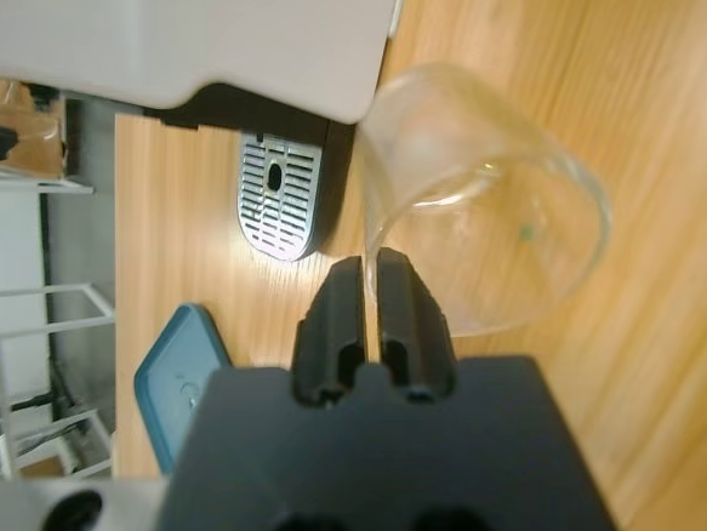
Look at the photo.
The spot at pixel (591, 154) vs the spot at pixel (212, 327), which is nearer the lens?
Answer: The spot at pixel (591, 154).
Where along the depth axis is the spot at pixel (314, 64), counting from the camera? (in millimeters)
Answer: Roughly 175 mm.
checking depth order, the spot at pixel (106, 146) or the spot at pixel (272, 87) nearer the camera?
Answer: The spot at pixel (272, 87).
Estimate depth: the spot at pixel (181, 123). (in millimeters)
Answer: Roughly 156 mm.
